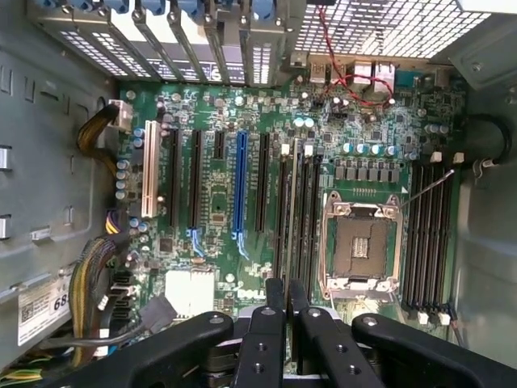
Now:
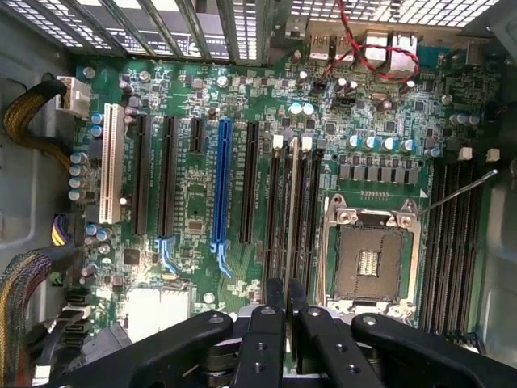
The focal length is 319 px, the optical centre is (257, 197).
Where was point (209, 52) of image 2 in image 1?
[229, 77]
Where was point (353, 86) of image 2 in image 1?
[345, 103]
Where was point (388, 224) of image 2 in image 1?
[375, 215]
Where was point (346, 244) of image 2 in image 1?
[342, 232]
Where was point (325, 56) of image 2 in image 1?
[322, 80]
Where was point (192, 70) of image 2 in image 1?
[214, 92]
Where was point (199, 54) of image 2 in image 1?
[219, 79]
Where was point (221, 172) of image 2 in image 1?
[240, 174]
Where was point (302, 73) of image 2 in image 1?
[304, 94]
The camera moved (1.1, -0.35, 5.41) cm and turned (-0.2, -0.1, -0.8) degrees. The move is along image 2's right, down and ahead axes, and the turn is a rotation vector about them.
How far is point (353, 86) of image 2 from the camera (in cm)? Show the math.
Same point in image 1: (345, 103)
Lens distortion: small
With the camera's turn undone = (345, 103) rotated by (0.2, 0.1, 0.8) degrees = (347, 103)
Shift in y = 103 - 86 = 17 px
Pixels from centre = 103 - 197 = -94 px
Depth = (focal length * move down - pixels from centre * move ahead) / shift = (319 * (-0.35) - (-94) * 5.41) / 17 = (-111.65 - (-508.54)) / 17 = 396.89 / 17 = 23.3 cm
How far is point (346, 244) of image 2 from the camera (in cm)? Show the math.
Same point in image 1: (342, 232)
Lens distortion: small
With the camera's turn undone = (342, 232) rotated by (0.2, 0.1, 0.8) degrees = (342, 232)
Shift in y = 232 - 244 = -12 px
Pixels from centre = 232 - 197 = 35 px
Depth = (focal length * move down - pixels from centre * move ahead) / shift = (319 * (-0.35) - 35 * 5.41) / (-12) = (-111.65 - 189.35) / (-12) = -301 / (-12) = 25.1 cm
